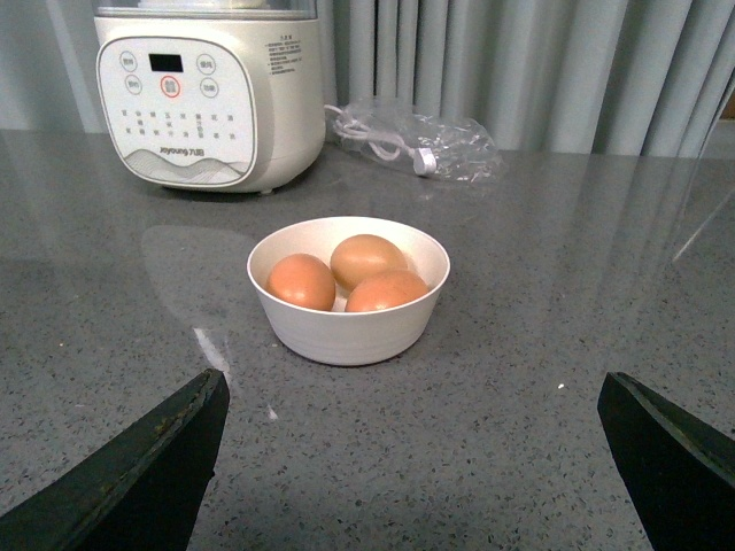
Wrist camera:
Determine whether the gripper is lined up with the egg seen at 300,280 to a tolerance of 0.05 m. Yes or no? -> no
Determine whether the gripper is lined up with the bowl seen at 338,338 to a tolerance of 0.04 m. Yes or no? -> no
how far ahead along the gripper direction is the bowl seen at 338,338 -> about 11.4 cm
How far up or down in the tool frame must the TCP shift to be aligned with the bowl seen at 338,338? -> down: 7.4 cm
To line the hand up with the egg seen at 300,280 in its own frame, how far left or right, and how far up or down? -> left: 4.8 cm, then down: 6.2 cm
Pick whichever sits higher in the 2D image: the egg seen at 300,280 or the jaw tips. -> the egg seen at 300,280
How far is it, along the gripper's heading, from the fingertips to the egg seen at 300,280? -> about 15.2 cm
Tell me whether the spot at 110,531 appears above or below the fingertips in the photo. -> below
